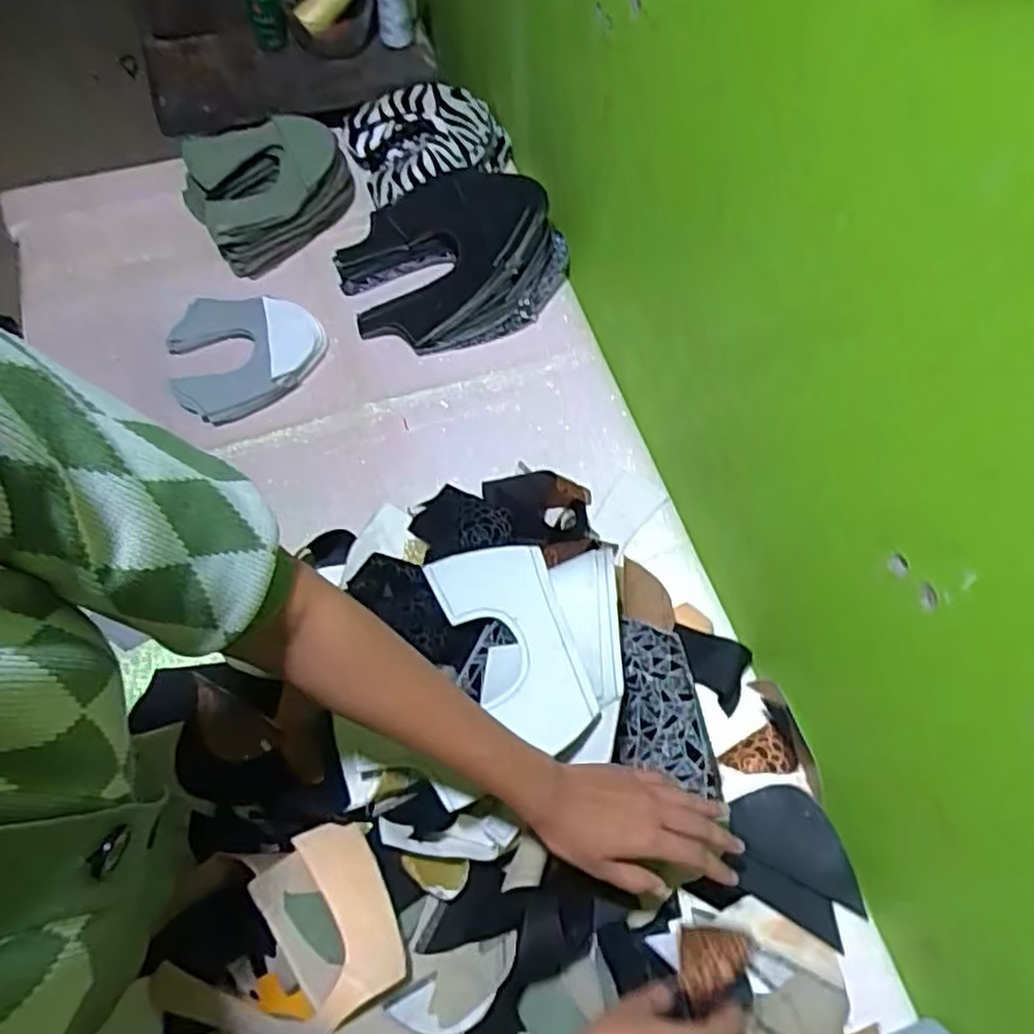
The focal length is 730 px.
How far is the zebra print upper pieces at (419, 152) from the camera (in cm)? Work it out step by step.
Edge pixels: (352, 159), (497, 119)
Real span ≈ 18.4 cm
Span in pixels = √((497 − 352)² + (159 − 119)²) = 150 px
Depth = focal length × real span ÷ span in pixels = 730 × 18.4 ÷ 150 = 89.5 cm
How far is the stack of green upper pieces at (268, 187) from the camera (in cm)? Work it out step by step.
Edge pixels: (200, 223), (333, 132)
Real span ≈ 19.1 cm
Span in pixels = √((333 − 200)² + (223 − 132)²) = 161 px
Depth = focal length × real span ÷ span in pixels = 730 × 19.1 ÷ 161 = 86.6 cm
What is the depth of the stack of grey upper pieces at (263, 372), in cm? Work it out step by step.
Edge pixels: (166, 346), (327, 346)
Real span ≈ 17.7 cm
Span in pixels = 327 − 166 = 161 px
Depth = focal length × real span ÷ span in pixels = 730 × 17.7 ÷ 161 = 80.3 cm
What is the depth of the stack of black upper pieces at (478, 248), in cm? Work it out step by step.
Edge pixels: (357, 316), (564, 235)
Real span ≈ 25.1 cm
Span in pixels = √((564 − 357)² + (316 − 235)²) = 222 px
Depth = focal length × real span ÷ span in pixels = 730 × 25.1 ÷ 222 = 82.5 cm
